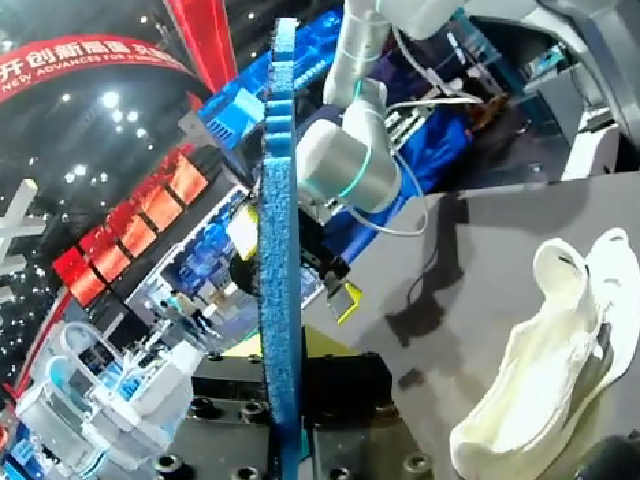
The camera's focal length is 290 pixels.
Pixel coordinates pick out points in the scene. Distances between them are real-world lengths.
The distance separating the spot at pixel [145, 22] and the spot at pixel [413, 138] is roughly 4.44 m.
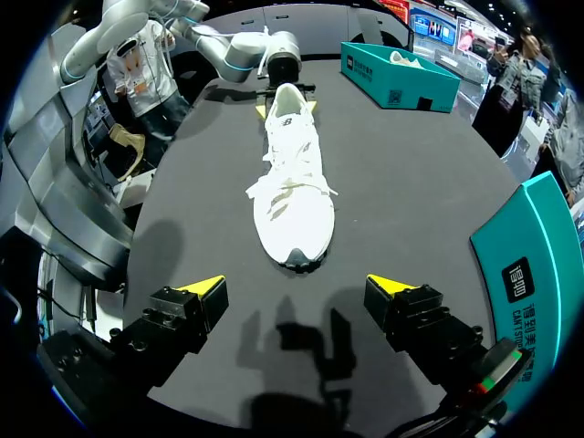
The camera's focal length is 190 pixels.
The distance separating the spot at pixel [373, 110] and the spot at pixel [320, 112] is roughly 0.15 m.
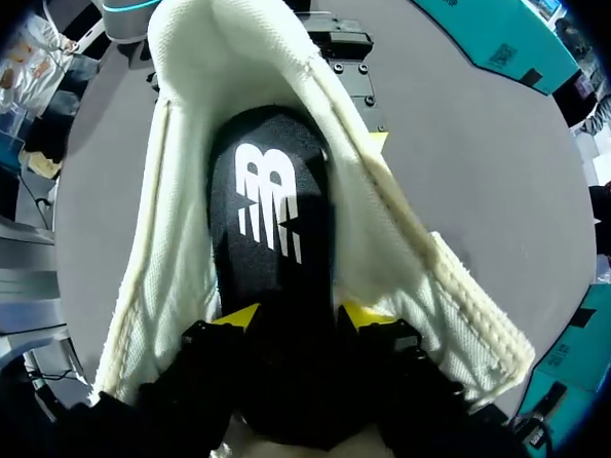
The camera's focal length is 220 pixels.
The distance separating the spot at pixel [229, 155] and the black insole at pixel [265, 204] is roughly 0.03 m.
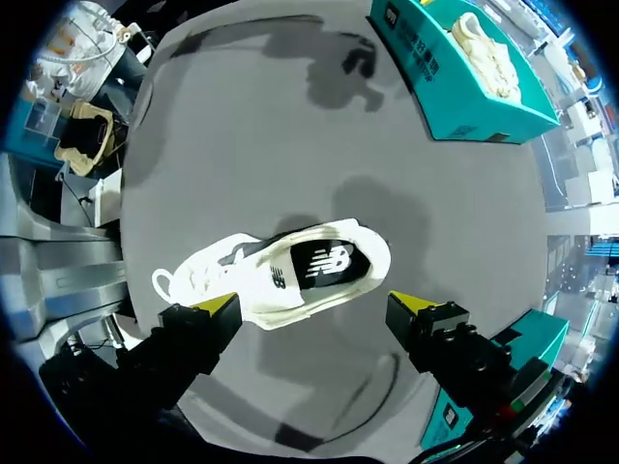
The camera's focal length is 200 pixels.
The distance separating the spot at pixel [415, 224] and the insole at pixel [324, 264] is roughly 0.15 m.
